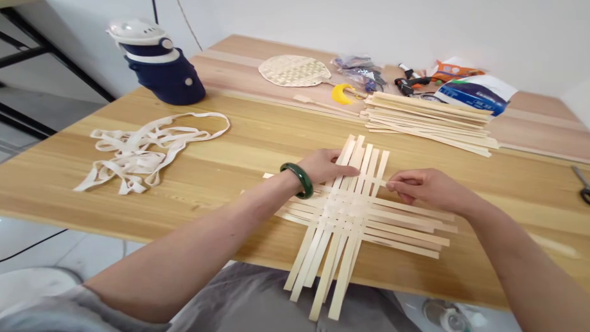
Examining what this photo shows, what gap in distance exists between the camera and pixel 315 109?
48.1cm

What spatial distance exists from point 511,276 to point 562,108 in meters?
0.91

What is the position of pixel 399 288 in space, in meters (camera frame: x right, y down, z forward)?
(0.139, 0.213, 0.269)

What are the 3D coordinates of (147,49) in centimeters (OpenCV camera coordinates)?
(-24.8, -26.8, 37.8)

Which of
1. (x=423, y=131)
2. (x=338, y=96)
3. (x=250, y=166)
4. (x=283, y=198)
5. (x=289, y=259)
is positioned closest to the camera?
(x=283, y=198)

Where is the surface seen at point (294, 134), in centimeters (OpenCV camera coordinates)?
(0.0, -8.8, 42.9)

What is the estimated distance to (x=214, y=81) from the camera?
55.1cm

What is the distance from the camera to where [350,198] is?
0.31m

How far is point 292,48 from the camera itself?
639 mm

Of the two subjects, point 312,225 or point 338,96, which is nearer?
point 312,225

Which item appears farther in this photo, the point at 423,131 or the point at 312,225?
the point at 423,131

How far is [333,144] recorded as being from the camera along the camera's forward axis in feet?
1.36

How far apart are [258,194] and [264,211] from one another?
0.092 feet

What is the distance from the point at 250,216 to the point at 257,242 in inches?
4.10

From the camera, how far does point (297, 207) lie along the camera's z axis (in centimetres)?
32.0

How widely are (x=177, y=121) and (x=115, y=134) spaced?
0.10m

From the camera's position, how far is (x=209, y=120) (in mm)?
456

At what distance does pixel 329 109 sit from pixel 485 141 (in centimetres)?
40.6

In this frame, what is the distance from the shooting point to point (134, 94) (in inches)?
20.25

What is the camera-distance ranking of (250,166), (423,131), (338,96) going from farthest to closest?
(338,96), (423,131), (250,166)

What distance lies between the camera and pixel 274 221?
1.096 feet

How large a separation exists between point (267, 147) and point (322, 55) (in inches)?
20.12

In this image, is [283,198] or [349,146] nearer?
[283,198]
